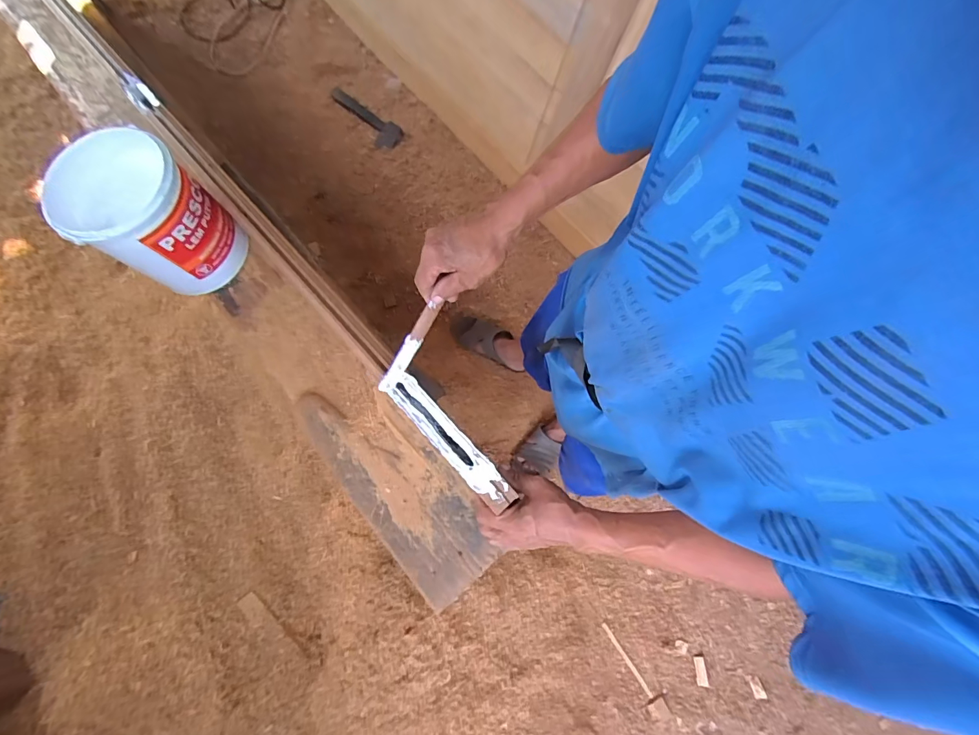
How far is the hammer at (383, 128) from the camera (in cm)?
157.3
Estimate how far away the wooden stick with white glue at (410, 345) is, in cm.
53.3
